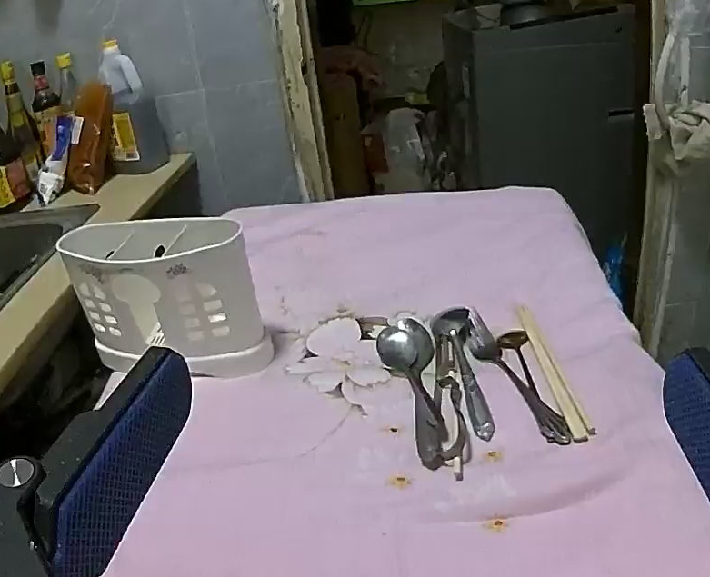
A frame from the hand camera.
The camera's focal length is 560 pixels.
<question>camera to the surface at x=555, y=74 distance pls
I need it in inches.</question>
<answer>48.8 inches or so.</answer>
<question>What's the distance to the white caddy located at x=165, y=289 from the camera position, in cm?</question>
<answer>Roughly 44.5 centimetres from the viewpoint.</answer>
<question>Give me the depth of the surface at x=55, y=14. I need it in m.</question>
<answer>0.913 metres.</answer>
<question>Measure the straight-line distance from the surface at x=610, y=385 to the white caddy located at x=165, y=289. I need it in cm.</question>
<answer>Roughly 36.1 centimetres.</answer>
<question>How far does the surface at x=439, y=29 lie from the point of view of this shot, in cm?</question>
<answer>Estimated at 200.6 centimetres.</answer>
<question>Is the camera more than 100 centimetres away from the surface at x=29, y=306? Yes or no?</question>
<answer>no</answer>
